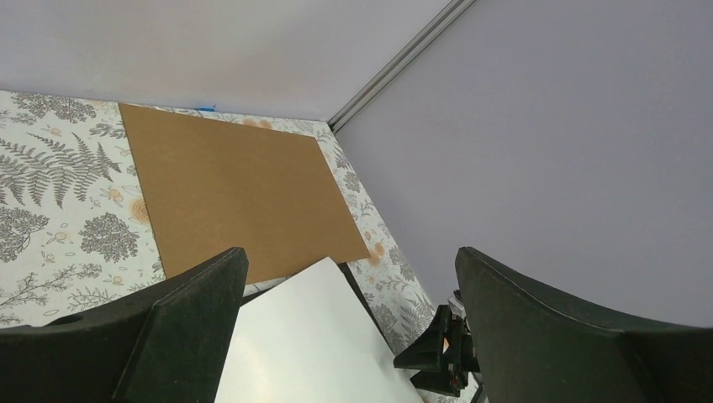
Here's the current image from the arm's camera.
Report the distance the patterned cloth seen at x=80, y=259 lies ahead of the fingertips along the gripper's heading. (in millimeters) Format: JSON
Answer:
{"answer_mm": 119}
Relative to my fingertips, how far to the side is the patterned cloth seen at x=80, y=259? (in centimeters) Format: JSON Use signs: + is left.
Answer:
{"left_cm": 29.5}
